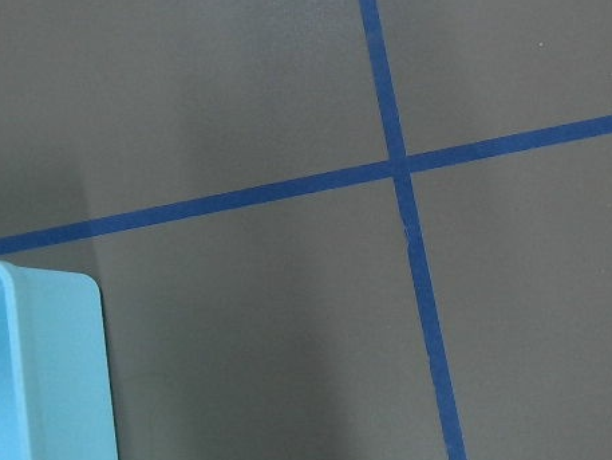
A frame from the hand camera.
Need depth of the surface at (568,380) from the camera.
That's 35.1 centimeters.
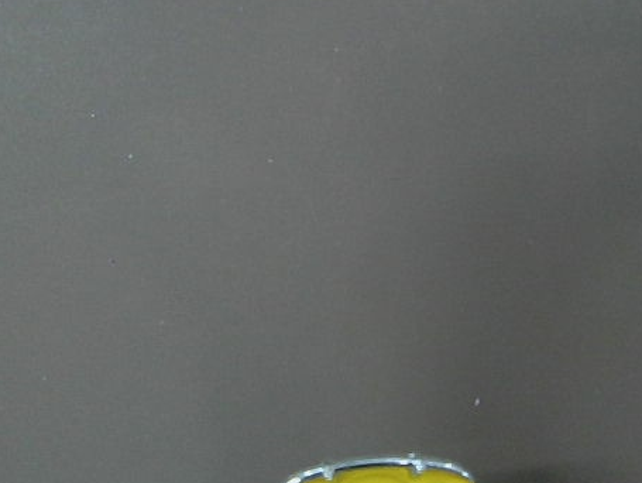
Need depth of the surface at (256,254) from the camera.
That's 21.1 centimeters.
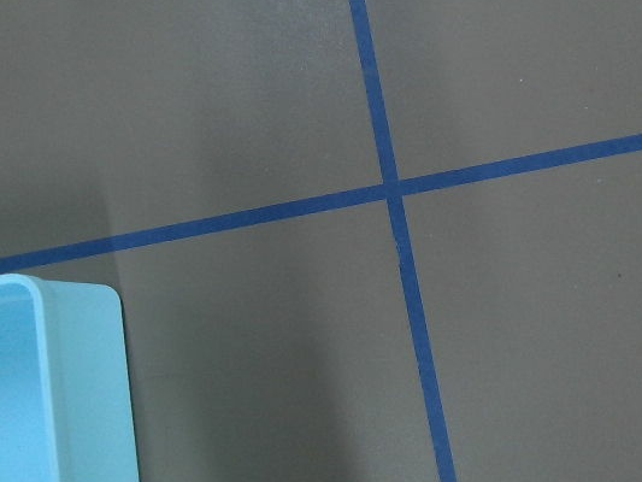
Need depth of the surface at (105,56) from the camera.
That's 38.1 centimeters.
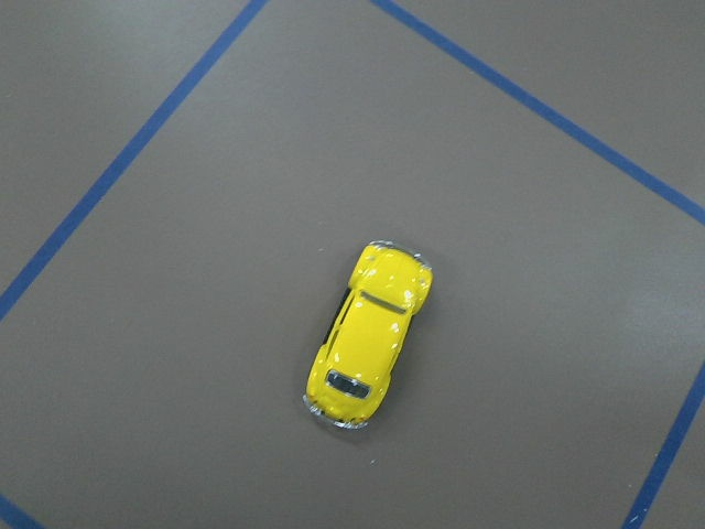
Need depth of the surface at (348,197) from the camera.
That's 34.2 centimeters.
